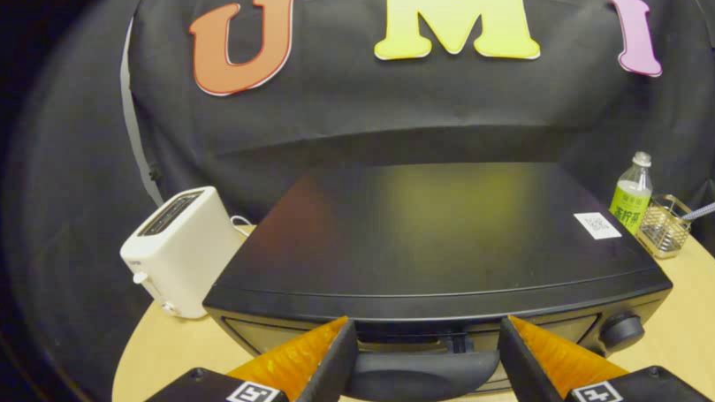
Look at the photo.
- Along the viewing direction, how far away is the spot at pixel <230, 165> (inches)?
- Close to 26 inches.
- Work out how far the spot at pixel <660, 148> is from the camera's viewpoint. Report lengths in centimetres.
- Around 44 centimetres.
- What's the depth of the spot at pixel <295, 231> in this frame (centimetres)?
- The camera is 22 centimetres from the spot at pixel <295, 231>.
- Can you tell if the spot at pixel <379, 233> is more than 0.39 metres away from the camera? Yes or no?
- no
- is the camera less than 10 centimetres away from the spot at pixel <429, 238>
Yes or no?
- no
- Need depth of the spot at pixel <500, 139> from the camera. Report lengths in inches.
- The camera is 21 inches from the spot at pixel <500, 139>.
